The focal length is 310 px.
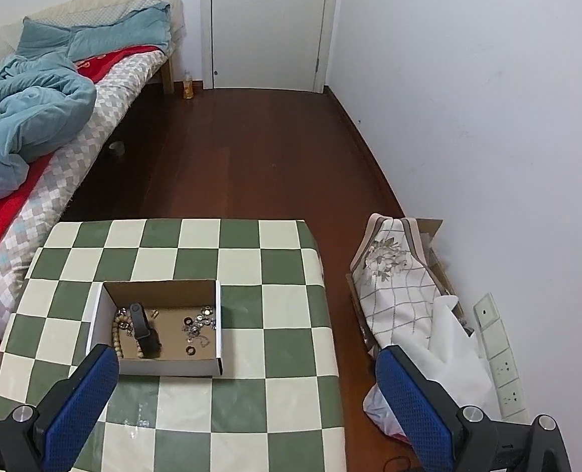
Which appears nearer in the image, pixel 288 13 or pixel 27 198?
pixel 27 198

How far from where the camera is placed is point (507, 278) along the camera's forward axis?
2.257 feet

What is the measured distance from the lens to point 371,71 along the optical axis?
1507mm

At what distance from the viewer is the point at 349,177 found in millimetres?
1572

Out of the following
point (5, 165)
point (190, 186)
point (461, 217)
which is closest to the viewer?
point (5, 165)

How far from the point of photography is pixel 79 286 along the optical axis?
45.3cm

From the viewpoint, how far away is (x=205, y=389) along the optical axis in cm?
38.2

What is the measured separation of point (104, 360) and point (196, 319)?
0.383m

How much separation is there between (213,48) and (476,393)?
243.9 centimetres

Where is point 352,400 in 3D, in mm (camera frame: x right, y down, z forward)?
(198, 477, 812)

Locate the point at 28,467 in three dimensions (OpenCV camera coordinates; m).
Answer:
(-0.055, 0.051, 0.034)

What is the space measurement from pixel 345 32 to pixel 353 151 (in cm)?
88.9

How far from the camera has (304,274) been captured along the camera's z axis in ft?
1.787

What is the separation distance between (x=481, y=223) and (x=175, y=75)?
2.231m

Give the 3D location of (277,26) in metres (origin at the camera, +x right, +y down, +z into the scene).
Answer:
(-0.037, -1.535, 1.885)

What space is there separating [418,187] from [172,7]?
1896 millimetres

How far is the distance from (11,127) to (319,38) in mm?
2149

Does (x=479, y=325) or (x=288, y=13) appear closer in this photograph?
(x=479, y=325)

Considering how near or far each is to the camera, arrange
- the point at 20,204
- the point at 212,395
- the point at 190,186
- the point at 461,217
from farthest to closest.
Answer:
the point at 190,186, the point at 461,217, the point at 20,204, the point at 212,395

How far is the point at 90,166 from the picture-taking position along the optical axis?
77.7 cm

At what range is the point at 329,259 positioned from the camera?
3.856ft

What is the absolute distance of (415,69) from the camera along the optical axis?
108.7 cm

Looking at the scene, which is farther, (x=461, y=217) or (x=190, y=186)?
(x=190, y=186)
